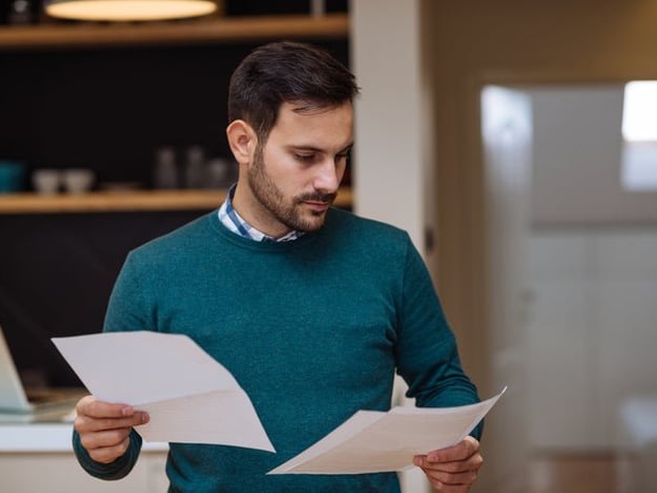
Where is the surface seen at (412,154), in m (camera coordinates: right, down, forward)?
(0.26, -0.28, 5.46)

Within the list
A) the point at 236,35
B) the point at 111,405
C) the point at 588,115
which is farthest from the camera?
the point at 588,115

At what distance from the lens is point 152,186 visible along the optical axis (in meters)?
6.15

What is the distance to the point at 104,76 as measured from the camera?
6196 millimetres

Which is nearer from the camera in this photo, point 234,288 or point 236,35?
point 234,288

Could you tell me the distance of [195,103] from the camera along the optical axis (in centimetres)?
614

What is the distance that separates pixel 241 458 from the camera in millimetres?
2678

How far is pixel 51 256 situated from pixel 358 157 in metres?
1.35

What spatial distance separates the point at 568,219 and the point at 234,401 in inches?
355

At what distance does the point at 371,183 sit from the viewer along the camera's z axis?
548cm

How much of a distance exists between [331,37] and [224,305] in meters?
3.33

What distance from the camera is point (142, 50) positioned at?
6.18m

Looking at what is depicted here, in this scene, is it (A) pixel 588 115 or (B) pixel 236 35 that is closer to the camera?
(B) pixel 236 35

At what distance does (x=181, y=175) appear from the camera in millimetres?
5886

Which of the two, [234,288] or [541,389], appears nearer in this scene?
[234,288]

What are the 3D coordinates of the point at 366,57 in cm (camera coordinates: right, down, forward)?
(12, -59, 544)

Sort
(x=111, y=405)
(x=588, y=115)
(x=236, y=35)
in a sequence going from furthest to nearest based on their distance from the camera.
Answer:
(x=588, y=115) → (x=236, y=35) → (x=111, y=405)

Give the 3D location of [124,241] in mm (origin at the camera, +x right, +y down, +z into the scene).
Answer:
(-721, -17, 6202)

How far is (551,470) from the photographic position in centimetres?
1031

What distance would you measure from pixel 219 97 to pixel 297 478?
3.54 m

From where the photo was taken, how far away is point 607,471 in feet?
33.8

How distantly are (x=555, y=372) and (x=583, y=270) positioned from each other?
679 mm

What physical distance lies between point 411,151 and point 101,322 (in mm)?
1404
